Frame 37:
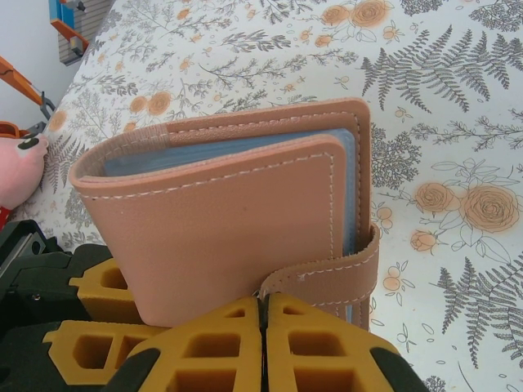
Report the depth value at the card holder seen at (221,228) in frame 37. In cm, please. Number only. 7.8
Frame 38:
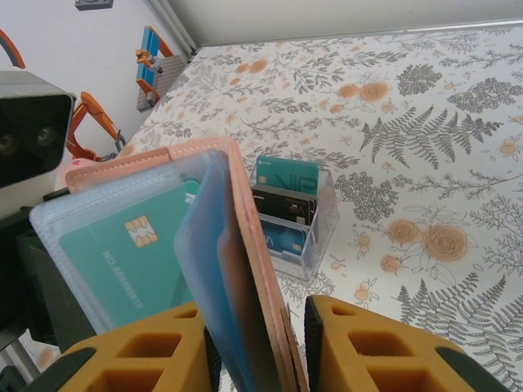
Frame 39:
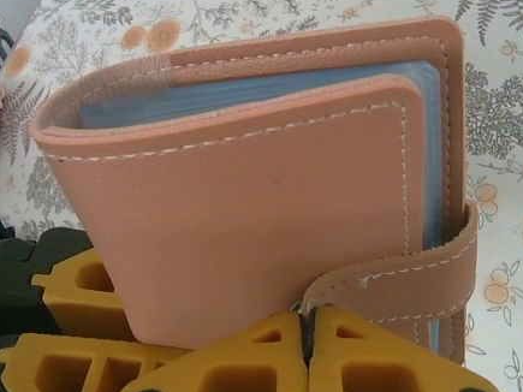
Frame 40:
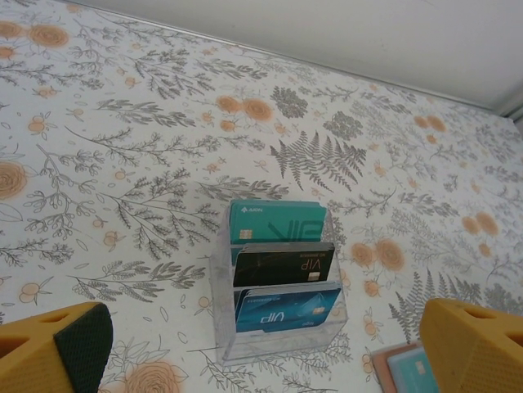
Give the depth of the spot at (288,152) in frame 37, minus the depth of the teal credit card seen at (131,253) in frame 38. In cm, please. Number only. -4.1
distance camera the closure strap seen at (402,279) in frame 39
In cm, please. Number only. 9.2
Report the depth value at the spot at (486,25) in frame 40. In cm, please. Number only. 58.2
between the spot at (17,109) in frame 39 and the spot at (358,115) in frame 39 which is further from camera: spot at (17,109) in frame 39
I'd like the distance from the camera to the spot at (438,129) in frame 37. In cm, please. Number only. 29.5
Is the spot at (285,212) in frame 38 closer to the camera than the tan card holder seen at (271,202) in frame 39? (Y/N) N.
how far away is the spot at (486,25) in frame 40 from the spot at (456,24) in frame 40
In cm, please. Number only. 5.7
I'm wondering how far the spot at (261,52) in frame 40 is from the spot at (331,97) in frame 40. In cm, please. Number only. 13.2
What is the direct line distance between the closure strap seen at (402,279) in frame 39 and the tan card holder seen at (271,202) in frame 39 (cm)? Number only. 3.2
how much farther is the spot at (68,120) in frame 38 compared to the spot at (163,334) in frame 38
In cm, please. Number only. 8.7
